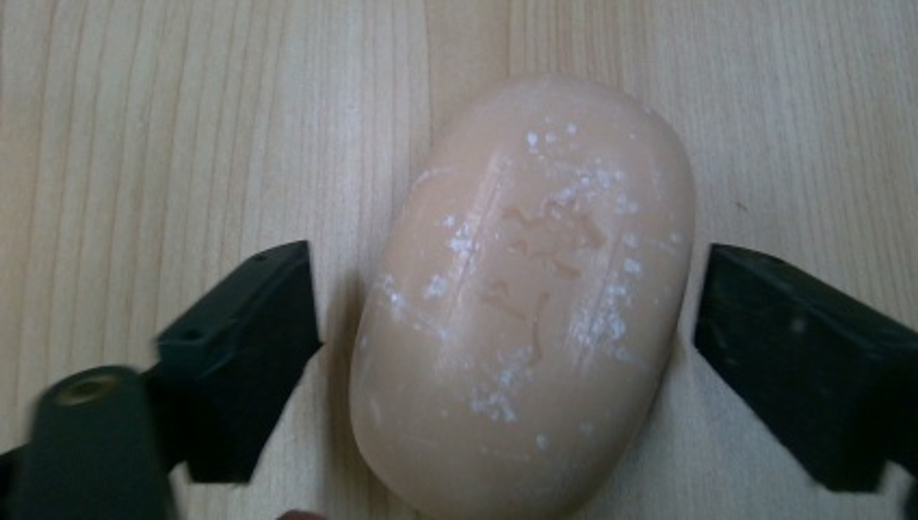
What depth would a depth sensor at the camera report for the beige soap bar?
Looks like 8.4 cm.

